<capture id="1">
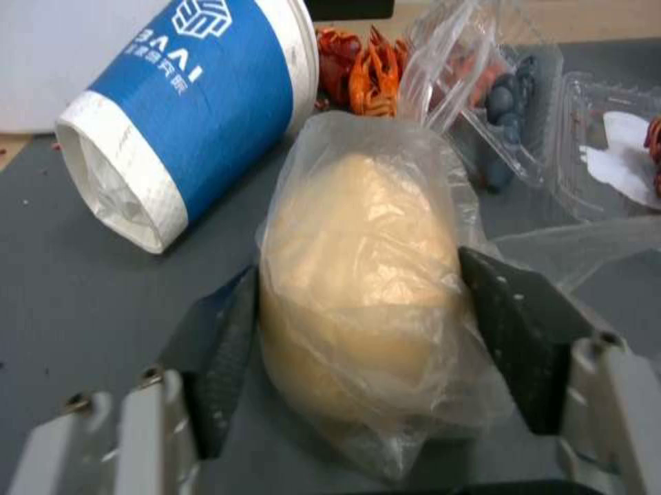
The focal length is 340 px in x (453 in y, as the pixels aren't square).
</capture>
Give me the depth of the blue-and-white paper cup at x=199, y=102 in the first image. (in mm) 152
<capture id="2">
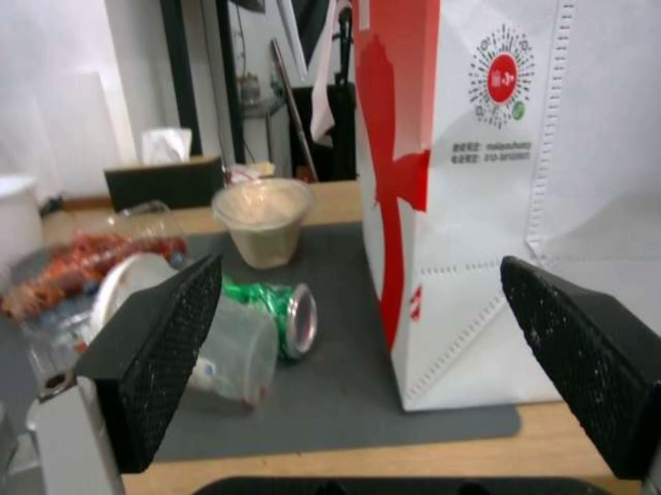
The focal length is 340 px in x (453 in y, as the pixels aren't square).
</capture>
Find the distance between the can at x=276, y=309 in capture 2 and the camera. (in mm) 340
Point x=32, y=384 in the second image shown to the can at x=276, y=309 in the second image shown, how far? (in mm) 257
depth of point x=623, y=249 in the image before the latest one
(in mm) 165
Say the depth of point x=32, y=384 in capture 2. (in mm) 338
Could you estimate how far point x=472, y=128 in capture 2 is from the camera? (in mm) 218
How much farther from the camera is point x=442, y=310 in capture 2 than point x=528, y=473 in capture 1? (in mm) 148
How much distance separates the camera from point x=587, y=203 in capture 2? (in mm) 234
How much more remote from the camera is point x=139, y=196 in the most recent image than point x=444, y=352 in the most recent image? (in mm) 488
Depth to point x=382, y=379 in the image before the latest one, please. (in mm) 92
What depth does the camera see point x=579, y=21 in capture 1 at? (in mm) 549
